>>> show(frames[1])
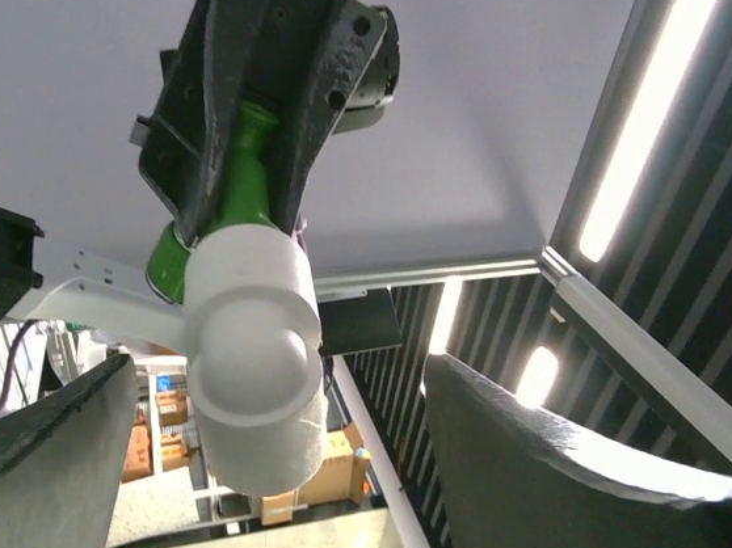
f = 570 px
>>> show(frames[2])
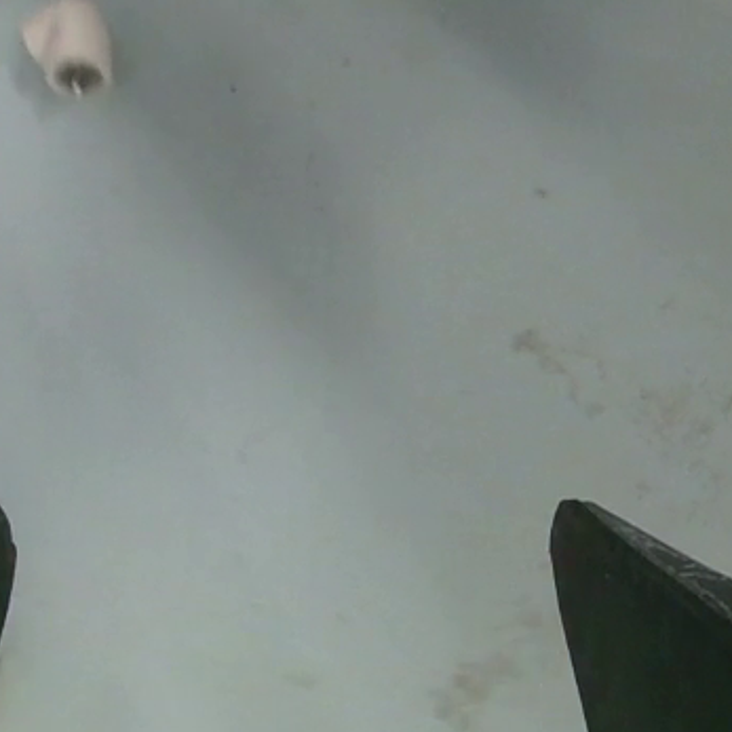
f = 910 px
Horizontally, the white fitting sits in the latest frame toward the left.
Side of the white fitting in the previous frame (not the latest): left.
